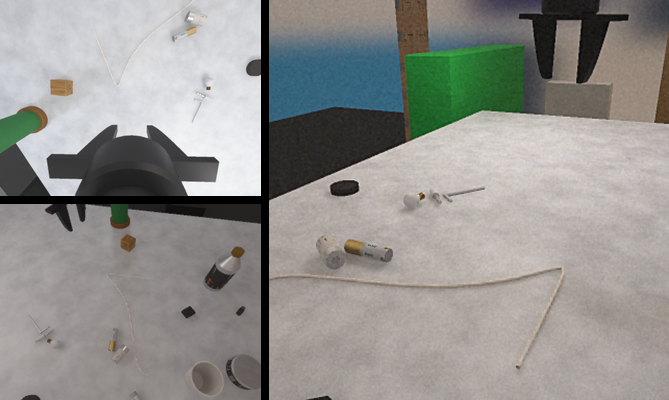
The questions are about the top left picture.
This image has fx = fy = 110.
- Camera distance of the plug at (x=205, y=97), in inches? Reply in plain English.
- The estimated depth of the plug at (x=205, y=97) from the camera is 13.9 in.
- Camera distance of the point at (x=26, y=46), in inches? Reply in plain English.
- The estimated depth of the point at (x=26, y=46) from the camera is 12.7 in.
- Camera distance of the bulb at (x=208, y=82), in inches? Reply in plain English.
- The estimated depth of the bulb at (x=208, y=82) from the camera is 13.1 in.
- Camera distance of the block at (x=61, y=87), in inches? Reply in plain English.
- The estimated depth of the block at (x=61, y=87) from the camera is 12.1 in.
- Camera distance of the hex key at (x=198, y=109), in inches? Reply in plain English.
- The estimated depth of the hex key at (x=198, y=109) from the camera is 14.6 in.
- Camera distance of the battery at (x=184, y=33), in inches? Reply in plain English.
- The estimated depth of the battery at (x=184, y=33) from the camera is 12.1 in.
